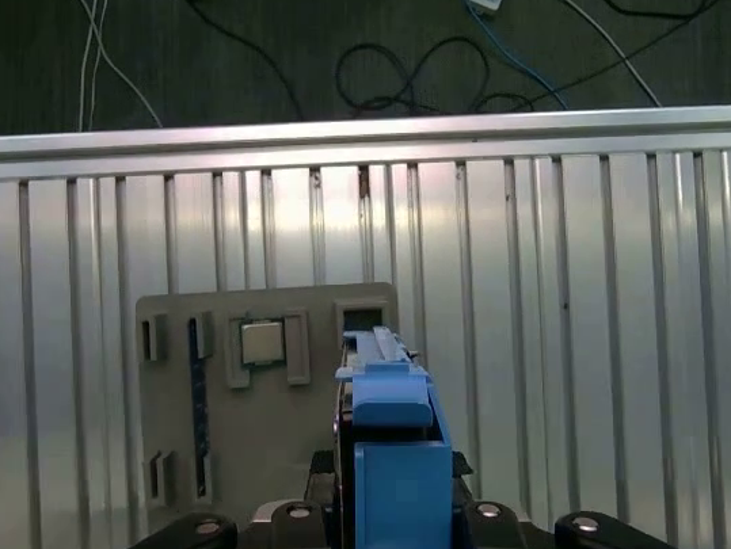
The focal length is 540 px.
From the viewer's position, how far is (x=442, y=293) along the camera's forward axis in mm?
443

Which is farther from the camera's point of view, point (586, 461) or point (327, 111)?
point (327, 111)

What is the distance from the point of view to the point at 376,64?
4.203ft

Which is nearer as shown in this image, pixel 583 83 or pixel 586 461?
pixel 586 461

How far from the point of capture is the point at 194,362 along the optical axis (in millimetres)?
405

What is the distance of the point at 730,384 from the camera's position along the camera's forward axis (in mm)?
451

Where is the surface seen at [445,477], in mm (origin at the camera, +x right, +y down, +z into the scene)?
(18, 45, 119)

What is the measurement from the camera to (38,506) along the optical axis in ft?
1.414

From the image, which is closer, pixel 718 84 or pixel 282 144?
pixel 282 144

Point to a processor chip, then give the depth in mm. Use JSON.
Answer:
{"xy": [259, 342], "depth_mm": 418}

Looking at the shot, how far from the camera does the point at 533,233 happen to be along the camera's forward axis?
448 millimetres

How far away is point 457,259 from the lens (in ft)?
1.457

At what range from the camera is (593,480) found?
44.5 cm

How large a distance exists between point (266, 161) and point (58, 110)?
1.091 meters

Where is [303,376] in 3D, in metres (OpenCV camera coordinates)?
(-0.049, 0.079, 0.420)

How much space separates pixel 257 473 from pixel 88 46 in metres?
1.238

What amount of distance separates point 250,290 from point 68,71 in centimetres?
115.3

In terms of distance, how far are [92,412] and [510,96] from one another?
3.856 feet
